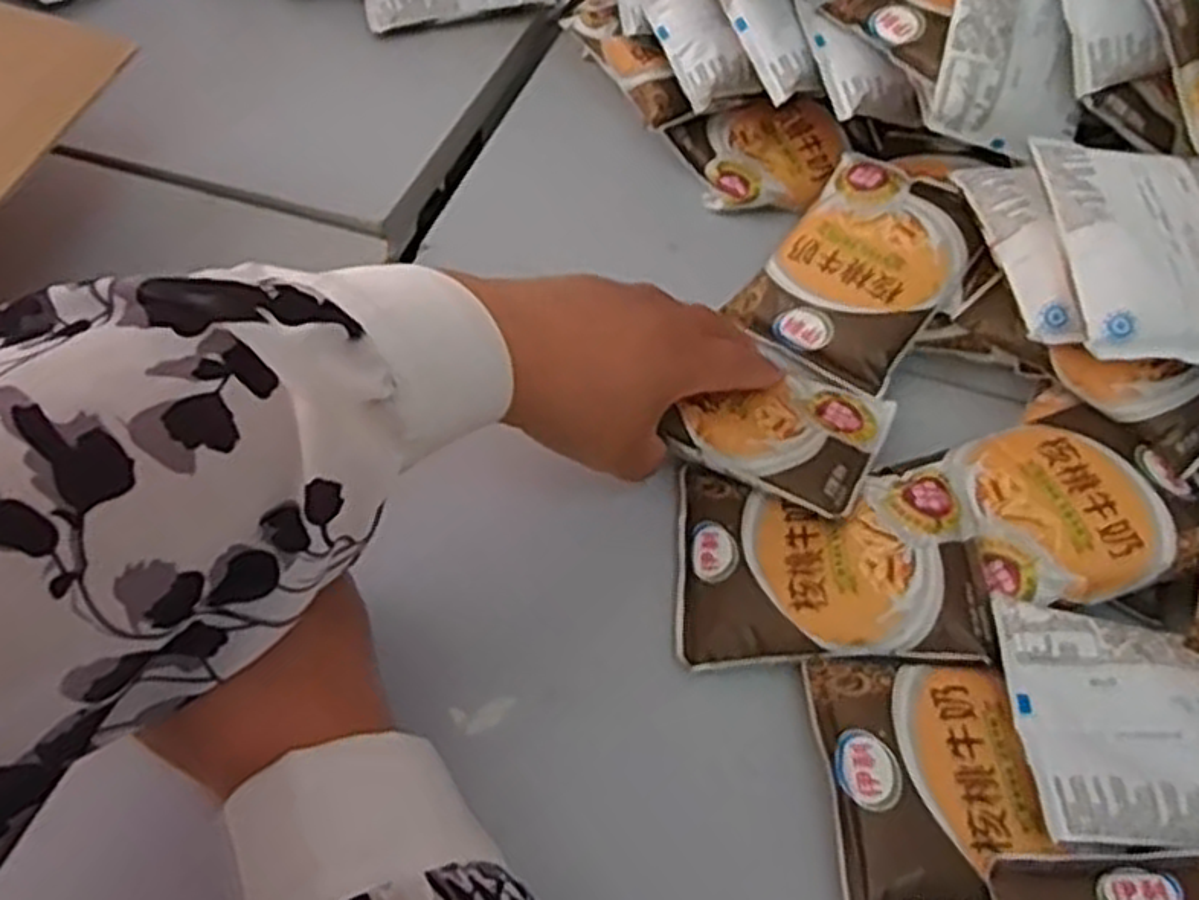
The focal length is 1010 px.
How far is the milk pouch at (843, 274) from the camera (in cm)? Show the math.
Edges: (970, 158), (804, 363)
Physical span ≈ 14.0 cm
Apparent span = √((970 − 804)² + (363 − 158)²) = 264 px
Depth = focal length × physical span ÷ apparent span = 1010 × 14.0 ÷ 264 = 53.6 cm
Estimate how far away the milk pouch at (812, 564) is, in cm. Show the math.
Edges: (676, 577), (981, 570)
Physical span ≈ 13.1 cm
Apparent span = √((981 − 676)² + (577 − 570)²) = 305 px
Depth = focal length × physical span ÷ apparent span = 1010 × 13.1 ÷ 305 = 43.4 cm
